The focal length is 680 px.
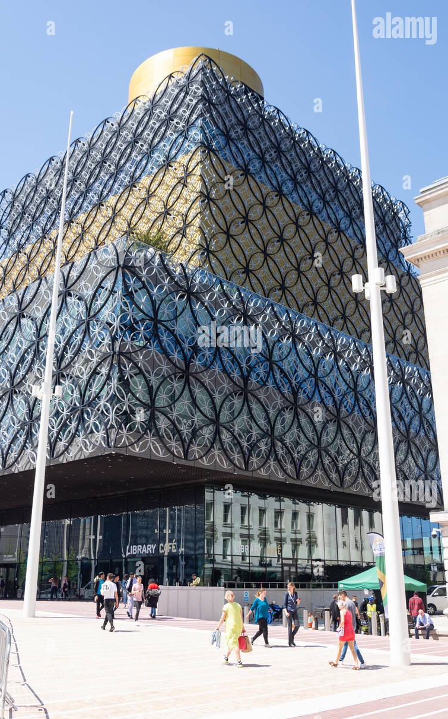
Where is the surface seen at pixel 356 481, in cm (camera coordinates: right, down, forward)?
(977, 894, 4975)

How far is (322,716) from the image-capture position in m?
9.41

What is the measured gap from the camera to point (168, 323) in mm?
38828

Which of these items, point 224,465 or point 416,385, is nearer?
point 224,465

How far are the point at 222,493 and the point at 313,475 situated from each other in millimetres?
6350

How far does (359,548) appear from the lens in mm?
54692

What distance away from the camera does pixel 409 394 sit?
57.5 meters

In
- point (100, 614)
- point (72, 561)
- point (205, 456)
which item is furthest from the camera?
point (72, 561)

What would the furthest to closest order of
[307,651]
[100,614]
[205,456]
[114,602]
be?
[205,456] → [100,614] → [114,602] → [307,651]

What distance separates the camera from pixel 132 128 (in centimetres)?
5519

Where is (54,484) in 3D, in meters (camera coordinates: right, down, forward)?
(-11.45, 8.45, 45.84)

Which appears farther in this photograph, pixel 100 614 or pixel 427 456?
pixel 427 456

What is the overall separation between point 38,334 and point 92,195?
56.2 ft

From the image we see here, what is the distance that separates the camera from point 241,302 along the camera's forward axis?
44212mm

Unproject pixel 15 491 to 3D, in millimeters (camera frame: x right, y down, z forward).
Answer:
(-15379, 9700, 50051)

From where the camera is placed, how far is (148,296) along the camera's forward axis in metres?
38.6

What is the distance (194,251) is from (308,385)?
476 inches

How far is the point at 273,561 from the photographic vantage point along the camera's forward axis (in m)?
46.4

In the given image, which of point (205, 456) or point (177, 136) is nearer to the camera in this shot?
point (205, 456)

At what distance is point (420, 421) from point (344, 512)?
1044 cm

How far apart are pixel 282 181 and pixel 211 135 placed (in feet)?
28.7

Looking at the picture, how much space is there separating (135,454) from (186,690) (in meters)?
24.2

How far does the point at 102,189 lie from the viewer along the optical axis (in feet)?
182
